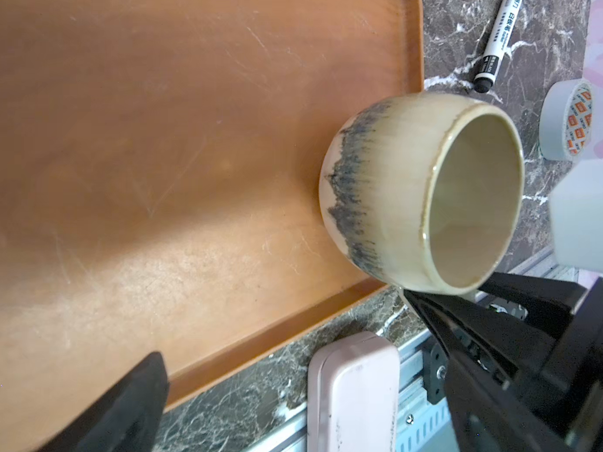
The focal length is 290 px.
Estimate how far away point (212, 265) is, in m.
0.17
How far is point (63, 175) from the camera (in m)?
0.12
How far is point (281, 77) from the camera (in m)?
0.17
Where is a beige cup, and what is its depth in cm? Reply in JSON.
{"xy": [384, 189], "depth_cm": 13.0}
